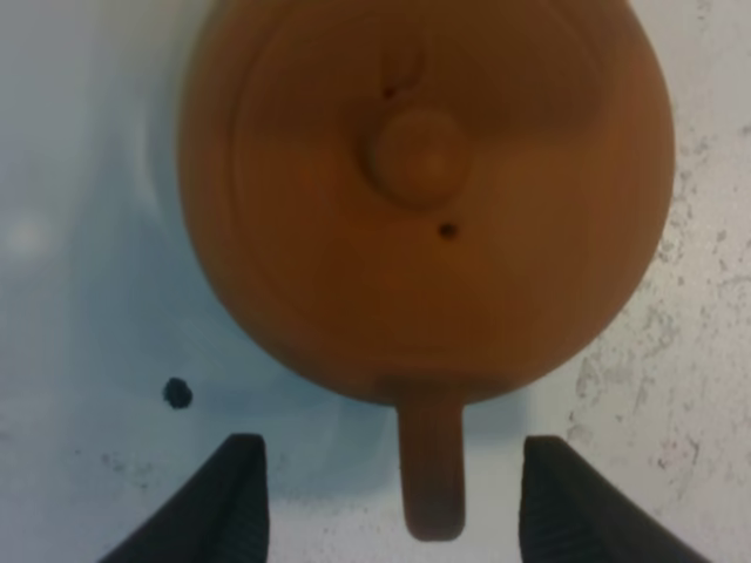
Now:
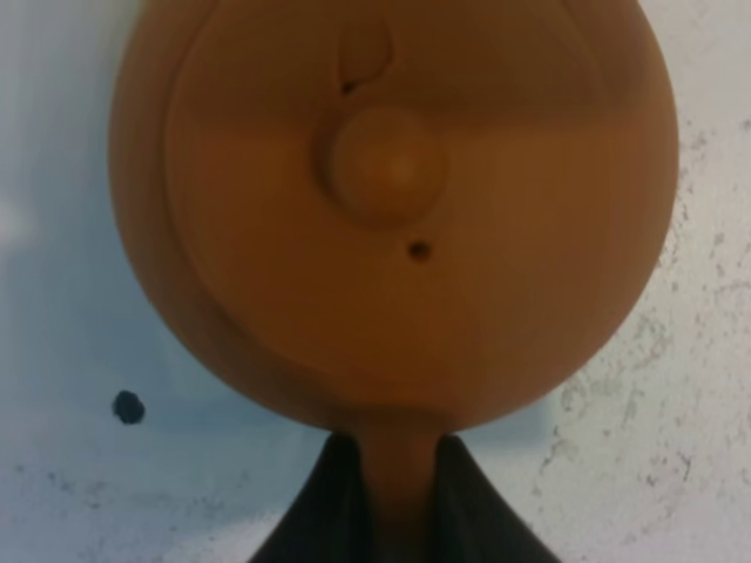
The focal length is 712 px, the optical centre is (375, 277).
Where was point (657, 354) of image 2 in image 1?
[666, 344]
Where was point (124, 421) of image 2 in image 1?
[174, 406]
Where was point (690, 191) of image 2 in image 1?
[694, 192]
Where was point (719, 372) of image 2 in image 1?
[724, 360]
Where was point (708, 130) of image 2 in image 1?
[709, 136]
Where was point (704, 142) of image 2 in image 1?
[706, 147]
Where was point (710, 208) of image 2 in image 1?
[712, 207]
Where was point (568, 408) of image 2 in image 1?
[582, 395]
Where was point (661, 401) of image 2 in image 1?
[670, 388]
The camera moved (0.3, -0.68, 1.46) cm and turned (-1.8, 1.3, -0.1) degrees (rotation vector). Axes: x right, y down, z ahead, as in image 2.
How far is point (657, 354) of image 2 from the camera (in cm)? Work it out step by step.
Match in image 1: (666, 344)
Lens distortion: small
Corrected for the turn = (666, 344) rotated by (1.8, -1.3, 0.1) degrees = (647, 321)
Disparity in y = 321 - 354 = -33 px
Pixels from centre = 321 - 277 = 44 px
Depth = (focal length * move down - pixels from centre * move ahead) / disparity = (712 * (-0.68) - 44 * 1.46) / (-33) = (-484.16 - 64.24) / (-33) = -548.4 / (-33) = 16.6 cm
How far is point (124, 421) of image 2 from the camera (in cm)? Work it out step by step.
Match in image 1: (174, 406)
Lens distortion: small
Corrected for the turn = (174, 406) rotated by (1.8, -1.3, 0.1) degrees = (157, 383)
Disparity in y = 383 - 421 = -38 px
Pixels from centre = 383 - 277 = 106 px
Depth = (focal length * move down - pixels from centre * move ahead) / disparity = (712 * (-0.68) - 106 * 1.46) / (-38) = (-484.16 - 154.76) / (-38) = -638.92 / (-38) = 16.8 cm
